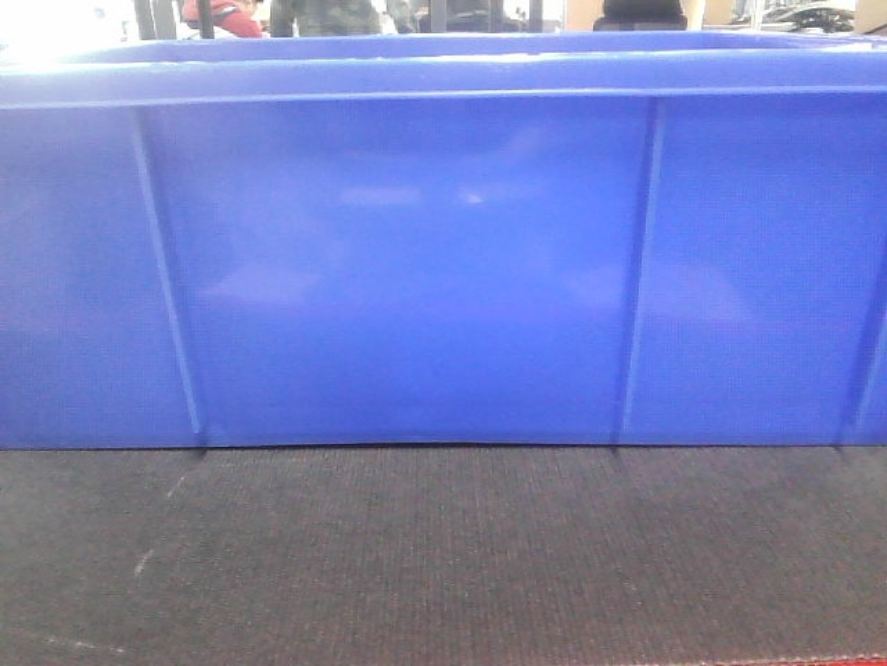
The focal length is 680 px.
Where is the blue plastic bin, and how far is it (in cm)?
(549, 239), 27.4 cm
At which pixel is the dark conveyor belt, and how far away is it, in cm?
(329, 552), 26.1 cm
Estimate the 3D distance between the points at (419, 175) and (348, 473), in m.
0.14
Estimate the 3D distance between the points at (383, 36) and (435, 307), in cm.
35.4
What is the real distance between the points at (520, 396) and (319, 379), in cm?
9.0
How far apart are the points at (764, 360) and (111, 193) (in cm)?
28.4
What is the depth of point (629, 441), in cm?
31.8
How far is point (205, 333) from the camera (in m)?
0.30
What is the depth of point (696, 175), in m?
0.27
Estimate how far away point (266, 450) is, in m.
0.32
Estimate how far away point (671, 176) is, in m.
0.27
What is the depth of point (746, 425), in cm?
31.2
